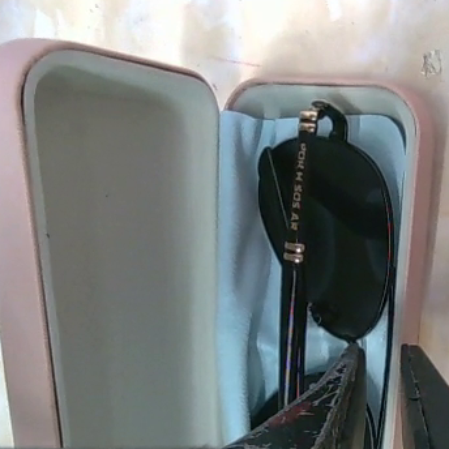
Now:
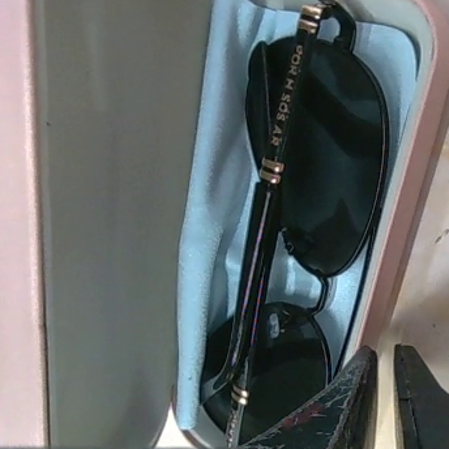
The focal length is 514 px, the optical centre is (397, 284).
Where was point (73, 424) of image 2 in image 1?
out of view
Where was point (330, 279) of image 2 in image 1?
[360, 341]
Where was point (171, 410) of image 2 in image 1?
out of view
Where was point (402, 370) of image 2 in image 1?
on the gripper
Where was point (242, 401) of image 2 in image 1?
out of view
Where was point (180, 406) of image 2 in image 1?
out of view
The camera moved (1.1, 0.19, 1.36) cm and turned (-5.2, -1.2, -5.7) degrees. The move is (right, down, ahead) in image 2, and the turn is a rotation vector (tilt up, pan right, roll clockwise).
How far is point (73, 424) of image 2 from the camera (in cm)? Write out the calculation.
Same point in image 1: out of view, so can't triangulate
Depth ≈ 12.5 cm
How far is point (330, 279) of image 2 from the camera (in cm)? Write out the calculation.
Same point in image 1: (360, 341)
Lens distortion: small
With the camera's turn undone = (360, 341) rotated by (5.2, 1.2, 5.7) degrees = (368, 291)
Shift in x = 368 - 330 = 38 px
Pixels from centre = 368 - 397 = -29 px
Depth = (focal length * move right - pixels from centre * move ahead) / shift = (514 * 1.1 - (-29) * 1.36) / 38 = (565.4 - (-39.44)) / 38 = 604.84 / 38 = 15.9 cm
